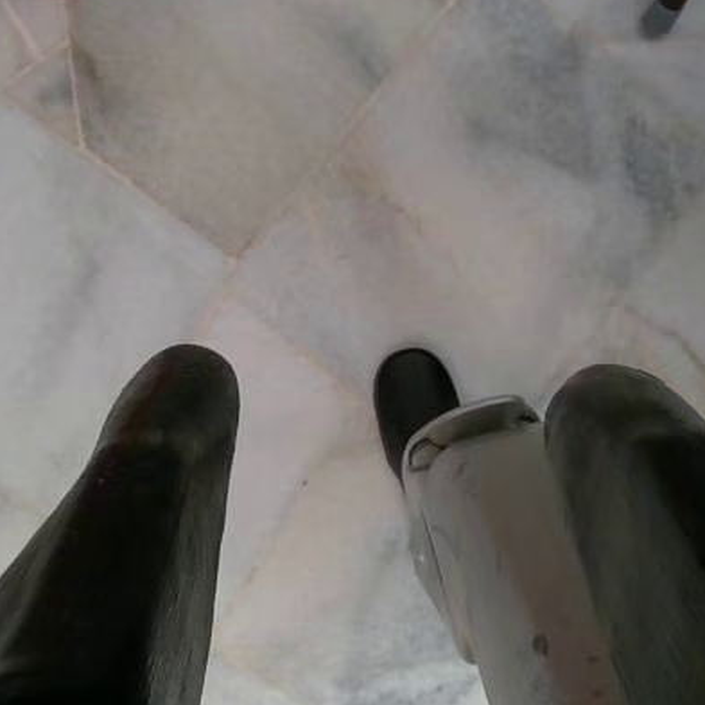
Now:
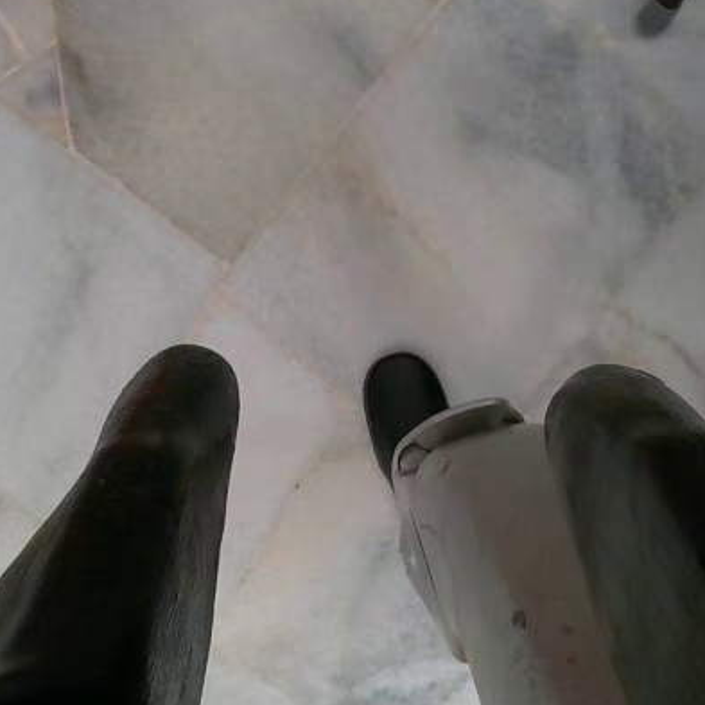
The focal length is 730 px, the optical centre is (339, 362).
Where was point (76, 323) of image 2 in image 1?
[84, 319]
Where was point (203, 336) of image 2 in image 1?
[209, 332]
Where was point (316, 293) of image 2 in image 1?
[323, 289]
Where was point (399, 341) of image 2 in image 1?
[408, 337]
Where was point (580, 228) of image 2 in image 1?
[585, 226]
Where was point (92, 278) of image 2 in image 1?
[100, 275]
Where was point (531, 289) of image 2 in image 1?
[538, 286]
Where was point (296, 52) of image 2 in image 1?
[305, 54]
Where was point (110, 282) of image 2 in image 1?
[118, 278]
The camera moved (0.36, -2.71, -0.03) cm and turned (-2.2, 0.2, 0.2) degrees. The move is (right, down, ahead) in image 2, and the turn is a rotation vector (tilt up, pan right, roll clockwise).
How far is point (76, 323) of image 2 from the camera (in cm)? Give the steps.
Match in image 1: (84, 319)
Lens distortion: small
Without the rotation = (84, 319) rotated by (2.2, -0.2, -0.2) degrees = (80, 292)
Shift in y = 292 − 323 = -31 px
Pixels from centre = 292 − 362 = -70 px
Depth = (focal length × move down − pixels from centre × move ahead) ÷ shift = (730 × (-2.71) − (-70) × (-0.03)) ÷ (-31) = (-1978.3 − 2.1) ÷ (-31) = -1980.4 ÷ (-31) = 63.9 cm
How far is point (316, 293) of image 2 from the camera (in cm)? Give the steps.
Match in image 1: (323, 289)
Lens distortion: small
Without the rotation = (323, 289) rotated by (2.2, -0.2, -0.2) degrees = (320, 261)
Shift in y = 261 − 293 = -32 px
Pixels from centre = 261 − 362 = -101 px
Depth = (focal length × move down − pixels from centre × move ahead) ÷ shift = (730 × (-2.71) − (-101) × (-0.03)) ÷ (-32) = (-1978.3 − 3.03) ÷ (-32) = -1981.33 ÷ (-32) = 61.9 cm
